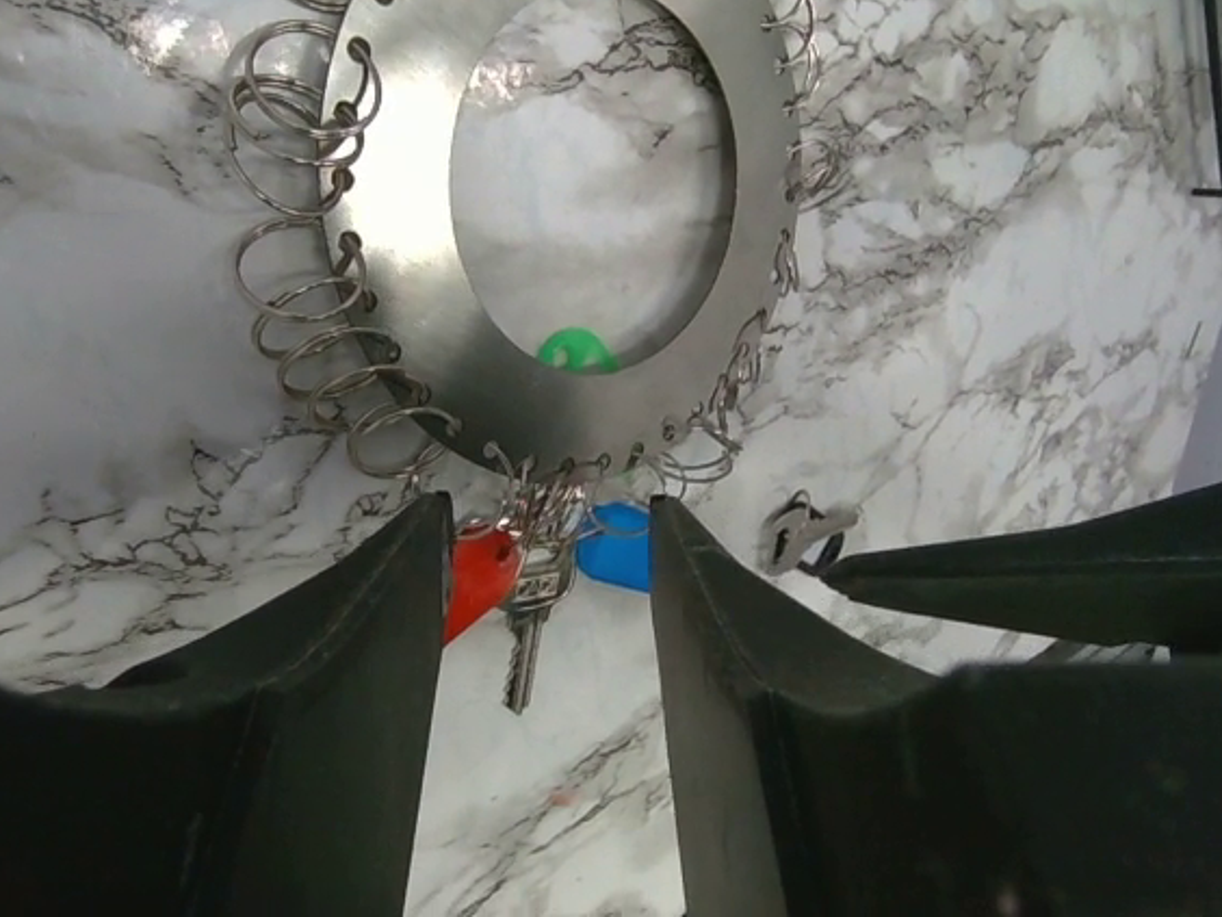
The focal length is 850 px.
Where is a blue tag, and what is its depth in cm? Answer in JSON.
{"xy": [614, 558], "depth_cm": 23.7}
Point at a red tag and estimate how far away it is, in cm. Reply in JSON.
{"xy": [484, 560], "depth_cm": 20.2}
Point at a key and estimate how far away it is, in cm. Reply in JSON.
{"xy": [547, 575], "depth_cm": 22.6}
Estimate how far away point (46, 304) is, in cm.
13.5
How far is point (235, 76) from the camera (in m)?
0.144
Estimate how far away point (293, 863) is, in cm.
6.9
